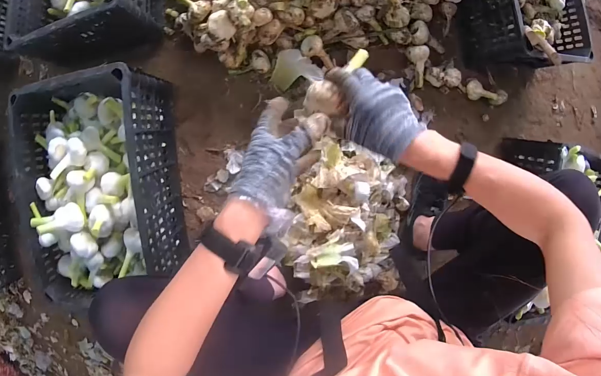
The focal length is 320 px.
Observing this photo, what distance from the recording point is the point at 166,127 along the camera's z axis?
2.071 feet

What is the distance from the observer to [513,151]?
0.682 meters

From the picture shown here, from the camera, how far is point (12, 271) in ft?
2.274

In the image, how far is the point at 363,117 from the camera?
0.354m

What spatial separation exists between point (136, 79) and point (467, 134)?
744 millimetres

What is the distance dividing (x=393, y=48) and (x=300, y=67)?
249mm

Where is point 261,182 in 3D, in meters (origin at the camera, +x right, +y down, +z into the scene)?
(-0.039, -0.005, 0.309)

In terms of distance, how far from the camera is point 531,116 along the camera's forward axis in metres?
0.743

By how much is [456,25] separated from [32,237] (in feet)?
3.592

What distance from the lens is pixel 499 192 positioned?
299 millimetres

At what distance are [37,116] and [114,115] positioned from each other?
0.706 feet

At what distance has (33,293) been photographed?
0.759m

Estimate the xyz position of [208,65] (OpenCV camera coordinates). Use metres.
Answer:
(-0.203, -0.267, 0.638)

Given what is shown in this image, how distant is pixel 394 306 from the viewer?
16.95 inches

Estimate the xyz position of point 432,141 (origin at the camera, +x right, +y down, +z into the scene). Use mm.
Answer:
(150, -50, 334)

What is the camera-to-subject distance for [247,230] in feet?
1.035

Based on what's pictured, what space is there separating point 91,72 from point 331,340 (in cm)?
56.6
